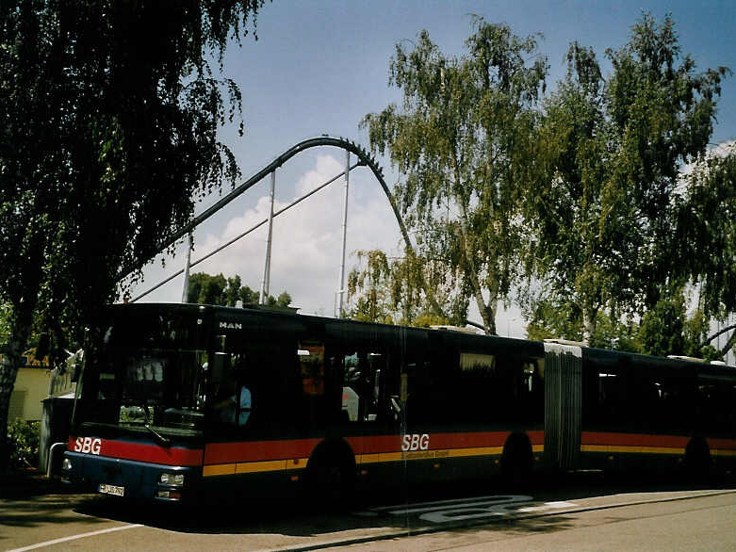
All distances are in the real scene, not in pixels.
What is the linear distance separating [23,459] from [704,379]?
16.4 meters

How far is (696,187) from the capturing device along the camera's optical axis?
31.7 m

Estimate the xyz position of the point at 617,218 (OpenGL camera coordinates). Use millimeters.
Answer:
(9774, 2268, -30952)

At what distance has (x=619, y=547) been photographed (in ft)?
32.6

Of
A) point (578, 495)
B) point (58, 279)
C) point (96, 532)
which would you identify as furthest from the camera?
point (578, 495)

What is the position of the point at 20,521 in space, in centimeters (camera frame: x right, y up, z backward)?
(-426, -301, -975)

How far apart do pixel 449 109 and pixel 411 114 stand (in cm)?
146

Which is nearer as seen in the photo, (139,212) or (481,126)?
(139,212)

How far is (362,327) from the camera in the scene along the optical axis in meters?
12.8

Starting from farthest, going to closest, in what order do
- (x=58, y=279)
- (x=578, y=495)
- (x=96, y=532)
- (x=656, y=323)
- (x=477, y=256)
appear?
(x=656, y=323) → (x=477, y=256) → (x=578, y=495) → (x=58, y=279) → (x=96, y=532)

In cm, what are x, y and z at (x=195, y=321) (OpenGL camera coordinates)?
(-220, -58, -1012)

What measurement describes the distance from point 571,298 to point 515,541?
2352cm

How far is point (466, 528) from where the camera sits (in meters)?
11.4

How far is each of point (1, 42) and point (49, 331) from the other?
13.7 feet

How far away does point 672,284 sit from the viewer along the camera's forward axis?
32.8 metres

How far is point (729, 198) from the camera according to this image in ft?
104

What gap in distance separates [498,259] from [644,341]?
2652 centimetres

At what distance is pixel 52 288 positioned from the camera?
11.6m

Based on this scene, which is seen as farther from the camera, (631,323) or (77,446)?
(631,323)

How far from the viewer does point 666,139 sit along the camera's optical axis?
31.6m

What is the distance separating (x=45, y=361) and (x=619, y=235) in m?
24.2

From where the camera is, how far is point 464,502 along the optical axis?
1397 cm
